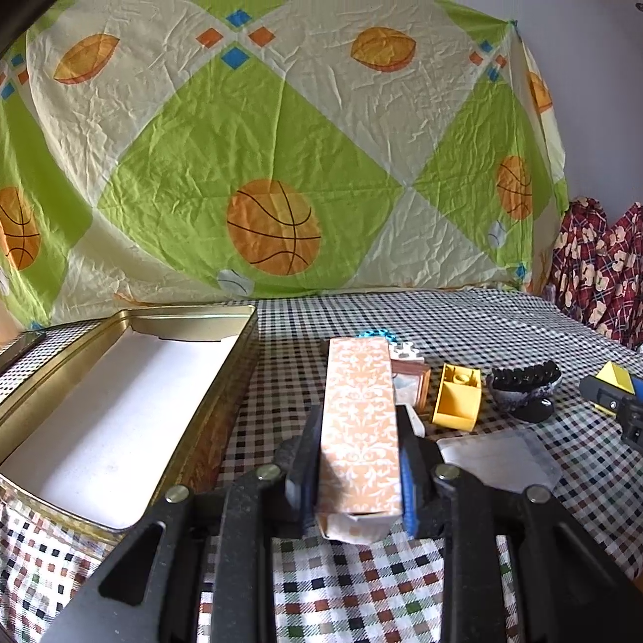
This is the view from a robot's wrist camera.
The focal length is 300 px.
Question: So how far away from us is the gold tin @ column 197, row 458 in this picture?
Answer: 13.9 cm

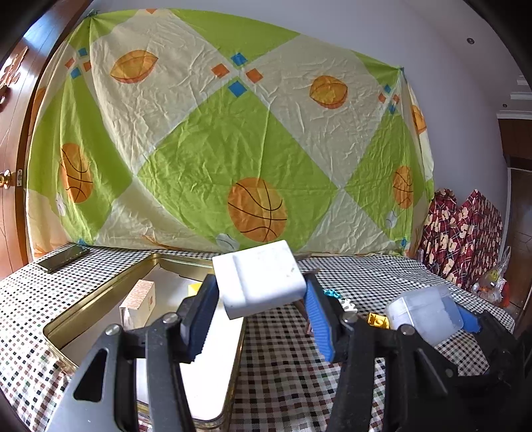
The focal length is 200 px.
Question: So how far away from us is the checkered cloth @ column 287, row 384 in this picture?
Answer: 16.2 cm

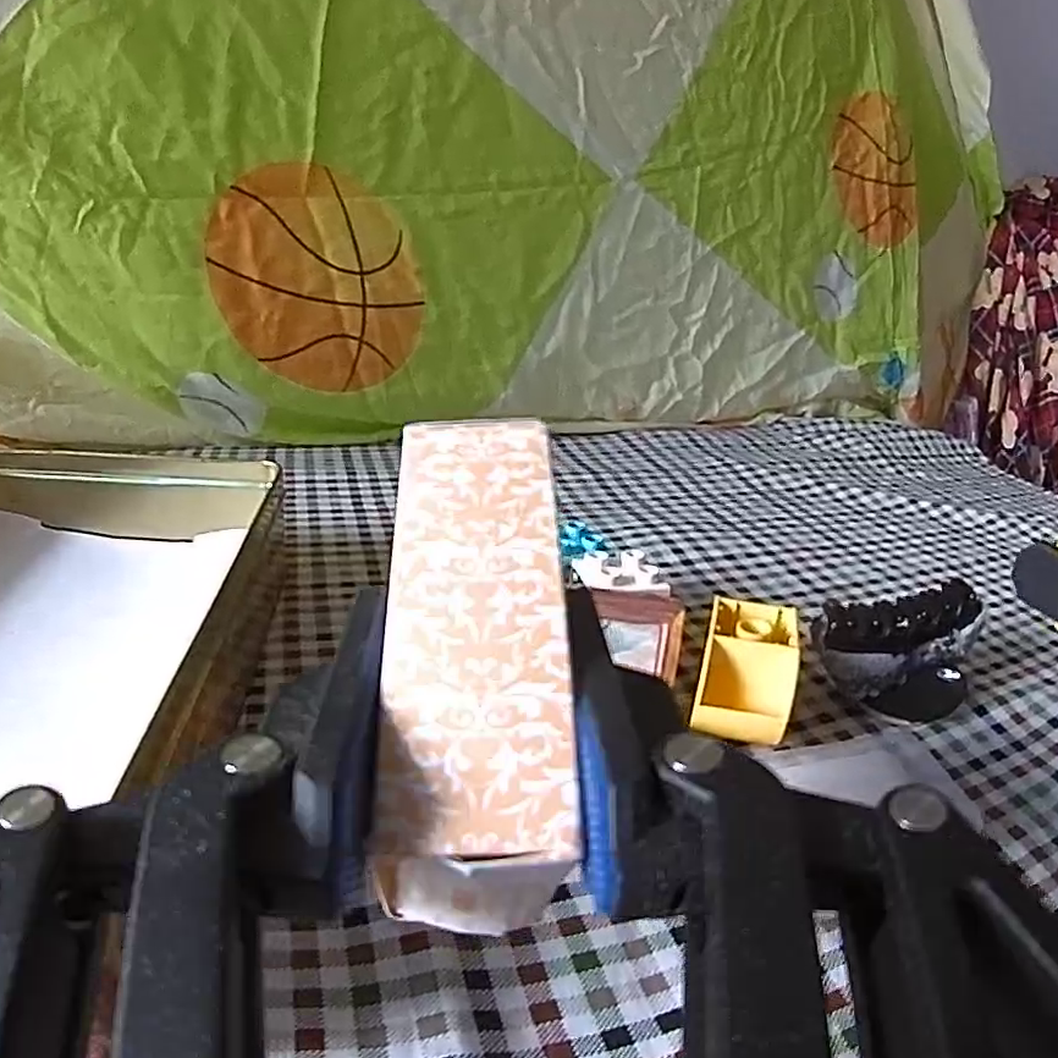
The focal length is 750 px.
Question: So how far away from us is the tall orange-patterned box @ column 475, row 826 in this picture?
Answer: 8.0 cm

